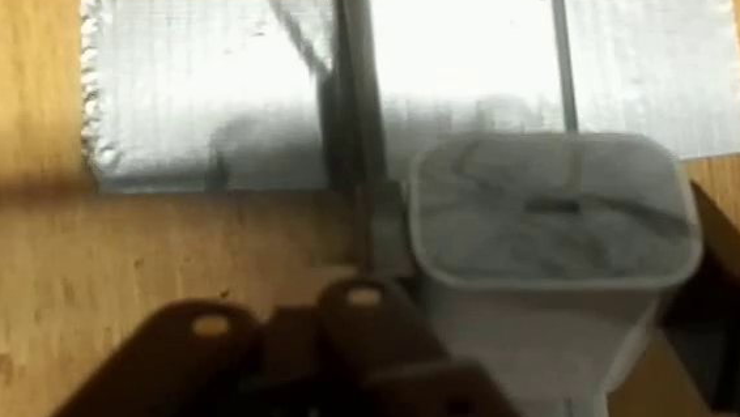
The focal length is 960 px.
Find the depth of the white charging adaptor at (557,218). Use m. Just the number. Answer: 0.138
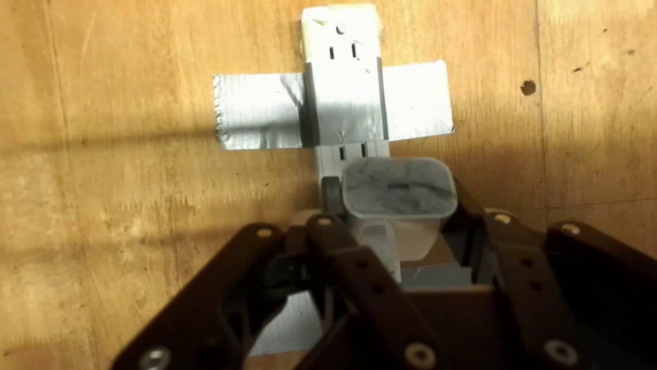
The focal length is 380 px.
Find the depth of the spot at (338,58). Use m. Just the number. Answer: 0.224
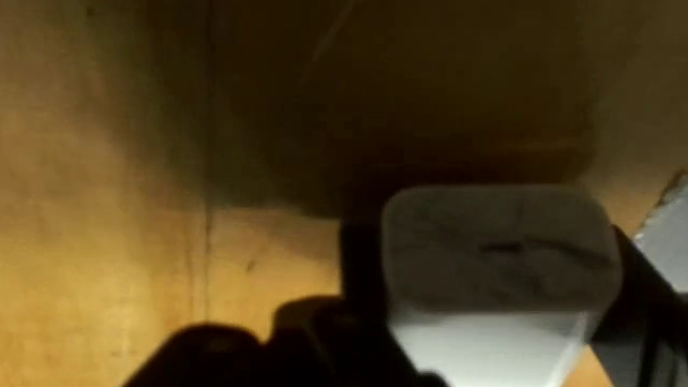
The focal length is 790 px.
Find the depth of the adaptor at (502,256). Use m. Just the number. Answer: 0.135
